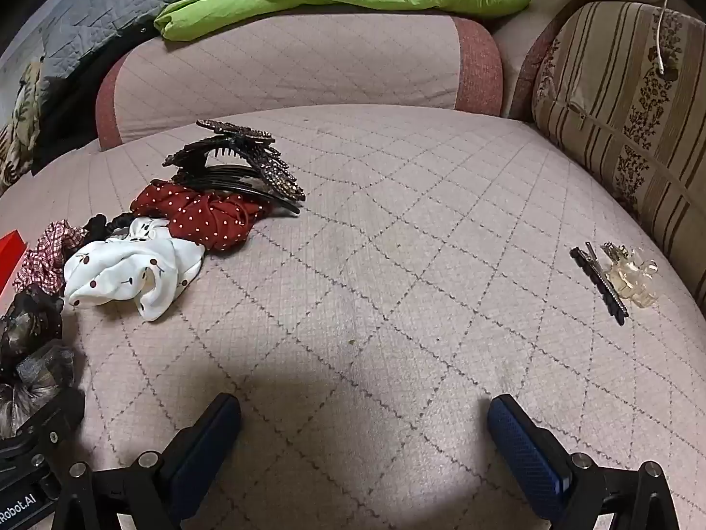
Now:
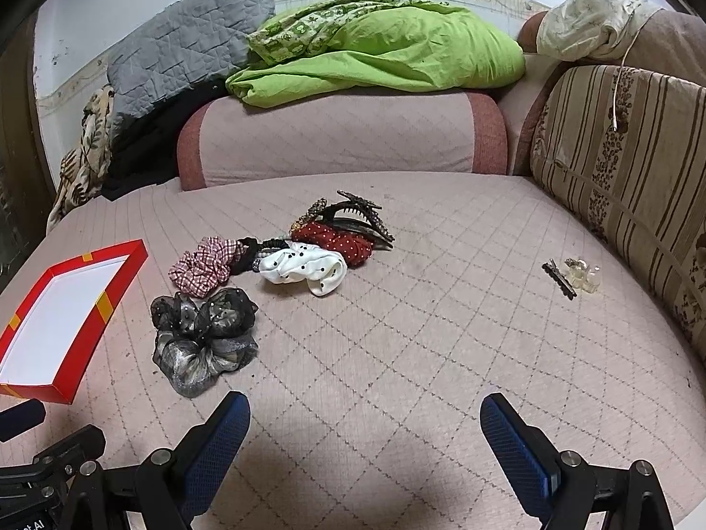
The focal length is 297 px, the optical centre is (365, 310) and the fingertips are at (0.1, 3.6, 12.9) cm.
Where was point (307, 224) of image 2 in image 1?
[146, 187]
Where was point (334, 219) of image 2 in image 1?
[210, 170]
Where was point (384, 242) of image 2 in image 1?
[285, 203]
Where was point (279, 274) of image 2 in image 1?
[68, 298]
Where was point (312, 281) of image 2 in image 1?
[126, 300]
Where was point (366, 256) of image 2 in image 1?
[238, 234]
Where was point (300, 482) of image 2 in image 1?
out of view
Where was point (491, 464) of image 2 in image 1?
out of view
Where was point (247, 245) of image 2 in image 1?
[86, 231]
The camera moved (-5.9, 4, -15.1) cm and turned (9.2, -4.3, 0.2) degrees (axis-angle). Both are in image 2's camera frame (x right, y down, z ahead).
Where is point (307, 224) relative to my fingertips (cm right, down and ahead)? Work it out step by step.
Match in image 1: (146, 187)
Lens distortion: too large to triangulate
Depth ≈ 30.5 cm
Right of the camera ≈ -6.2 cm
Down from the camera ≈ -9.2 cm
From the fingertips = (right, down, depth) - fingertips = (-6.2, -9.2, 30.5) - (0.1, 3.6, 12.9) = (-6.3, -12.8, 17.6) cm
Is that point where the fingertips would close? no
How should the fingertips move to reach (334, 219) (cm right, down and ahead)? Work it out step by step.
Match in image 1: (210, 170)
Lens distortion: too large to triangulate
Depth ≈ 32.8 cm
Right of the camera ≈ -3.5 cm
Down from the camera ≈ -10.4 cm
From the fingertips = (right, down, depth) - fingertips = (-3.5, -10.4, 32.8) - (0.1, 3.6, 12.9) = (-3.6, -14.0, 19.9) cm
Is that point where the fingertips would close? no
